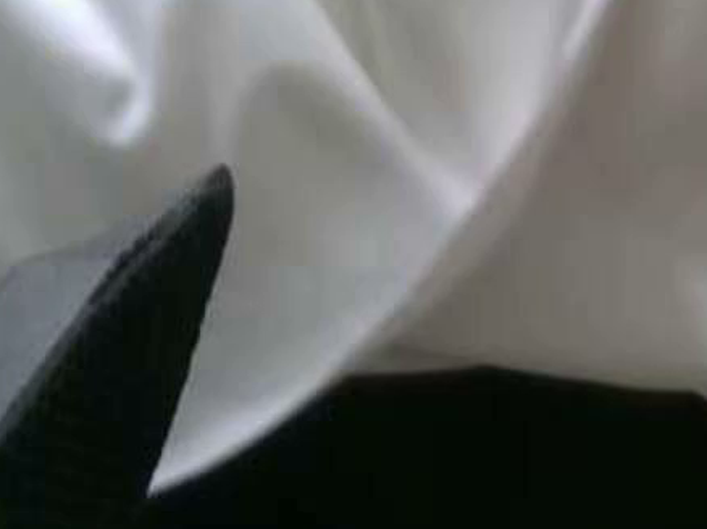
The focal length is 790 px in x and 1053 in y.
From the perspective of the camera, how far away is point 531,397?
306 millimetres

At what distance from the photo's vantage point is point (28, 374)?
8.4 centimetres

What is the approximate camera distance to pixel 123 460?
0.318 feet

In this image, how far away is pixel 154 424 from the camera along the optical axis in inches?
4.09

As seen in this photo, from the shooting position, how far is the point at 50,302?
0.094 m

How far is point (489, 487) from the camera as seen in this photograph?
312mm
